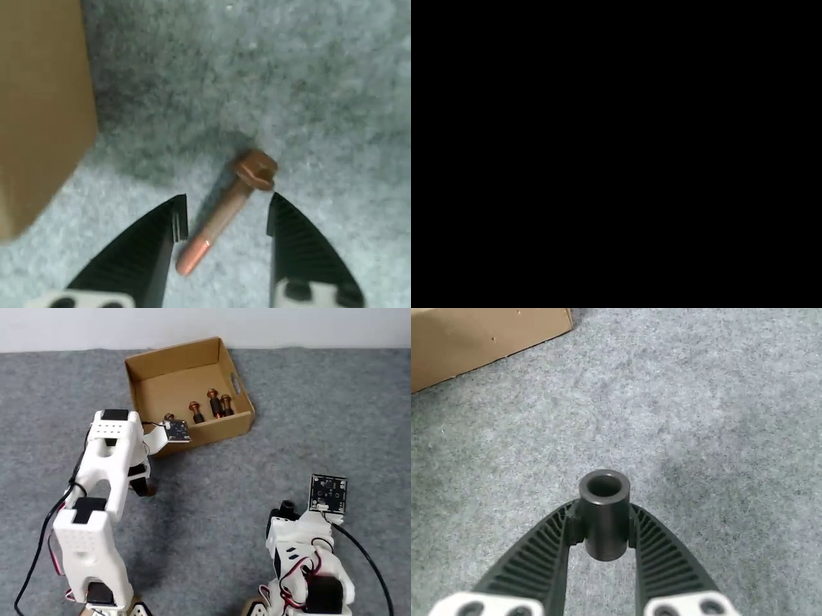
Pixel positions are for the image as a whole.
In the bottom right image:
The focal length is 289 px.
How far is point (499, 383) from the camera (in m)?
0.261
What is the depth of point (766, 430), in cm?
22.6
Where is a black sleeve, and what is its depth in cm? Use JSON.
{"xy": [604, 513], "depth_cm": 11.1}
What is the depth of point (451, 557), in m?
0.214
